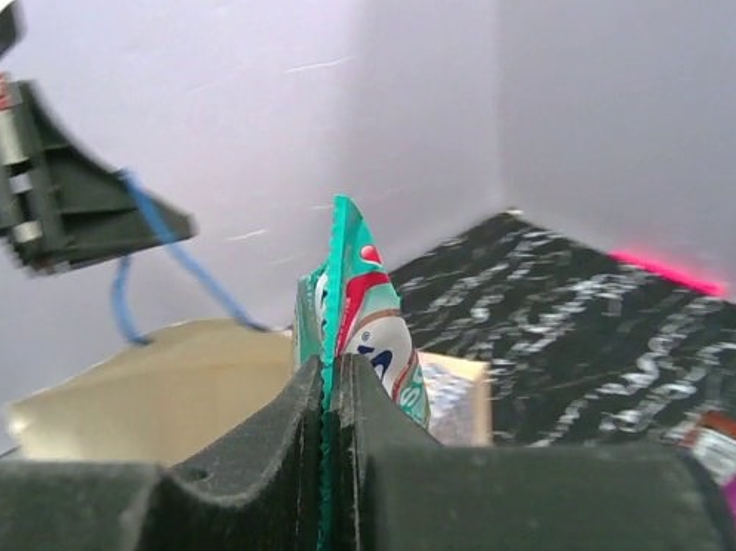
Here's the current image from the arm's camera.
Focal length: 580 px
Estimate the distance that separates the surface at x=62, y=397 and the surface at x=514, y=187.
(A) 19.7 inches
(B) 32.9 inches
B
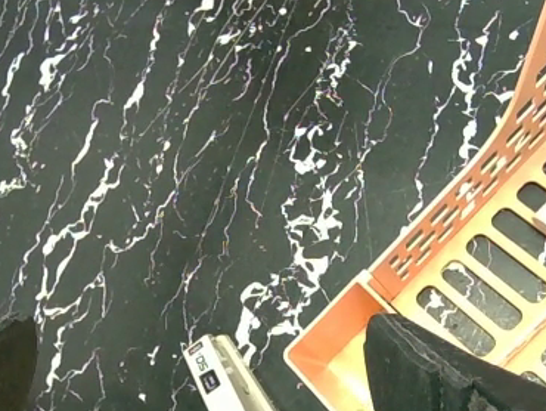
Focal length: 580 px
Estimate the distance that separates the surface at x=359, y=188 and the surface at x=471, y=371.
(A) 7.6 inches
(B) 24.3 inches
(C) 13.6 inches
(D) 43.4 inches
C
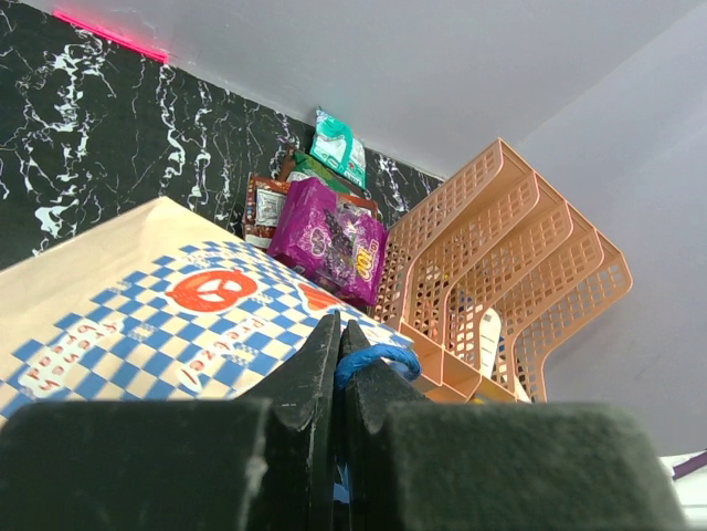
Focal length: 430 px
Estimate the distance that separates the surface at x=431, y=373 and the surface at x=472, y=292.
(A) 9.1 inches
(B) 19.8 inches
A
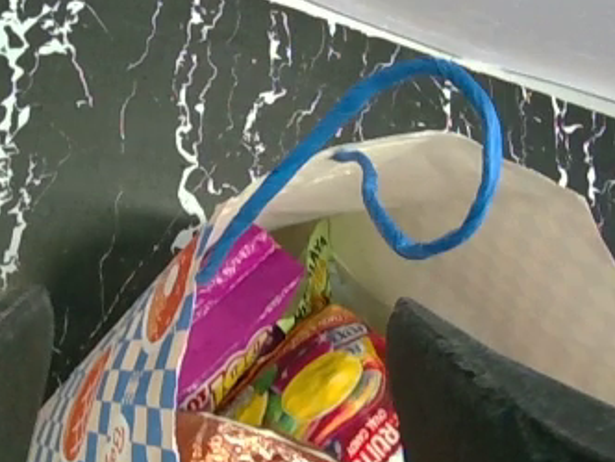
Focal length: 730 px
Estimate the distance that separates the surface at x=443, y=372 and the surface at x=106, y=308.
(A) 7.3 inches
(B) 5.0 inches
(C) 10.7 inches
(D) 15.7 inches
D
